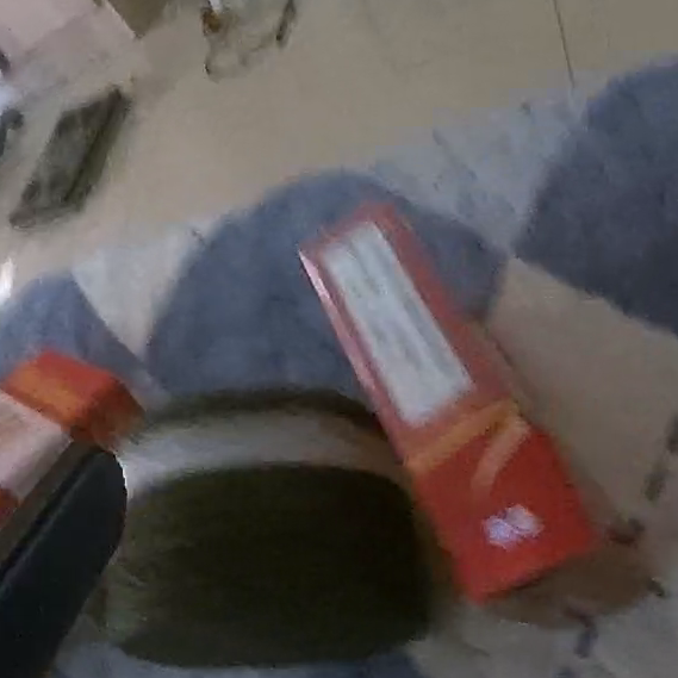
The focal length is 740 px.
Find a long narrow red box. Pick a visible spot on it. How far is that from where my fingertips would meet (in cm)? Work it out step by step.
Where the fingertips would meet: pixel (425, 434), depth ≈ 12.9 cm
Long narrow red box: pixel (503, 504), depth ≈ 11.7 cm
Ahead = object depth − fingertip depth = 11.7 − 12.9 = -1.2 cm
Right of the fingertips ≈ 1.3 cm
Down from the fingertips ≈ 0.9 cm
Total distance = √(ahead² + right² + down²) = √((-1.2)² + 1.3² + 0.9²) = 2.0 cm
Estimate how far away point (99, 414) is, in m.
0.232
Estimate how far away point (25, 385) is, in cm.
25.0
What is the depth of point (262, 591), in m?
0.123
